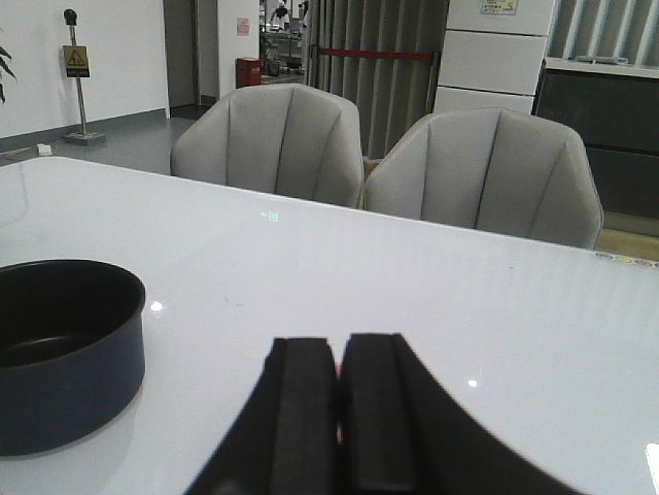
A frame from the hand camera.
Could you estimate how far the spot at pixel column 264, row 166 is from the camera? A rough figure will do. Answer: Depth: 128 centimeters.
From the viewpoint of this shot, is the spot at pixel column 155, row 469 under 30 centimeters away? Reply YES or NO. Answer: NO
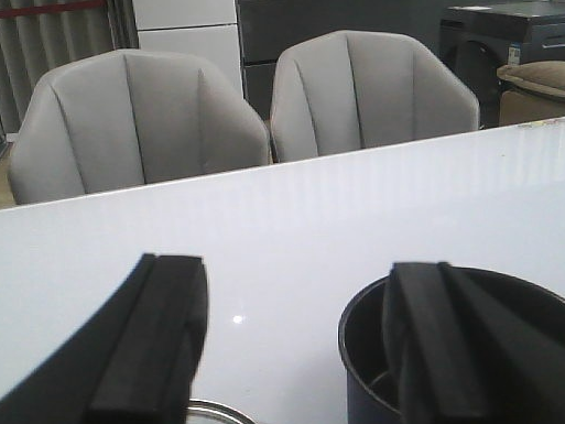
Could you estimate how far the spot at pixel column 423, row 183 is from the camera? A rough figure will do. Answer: Depth: 81 centimeters.
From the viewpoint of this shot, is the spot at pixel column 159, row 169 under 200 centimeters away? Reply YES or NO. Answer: YES
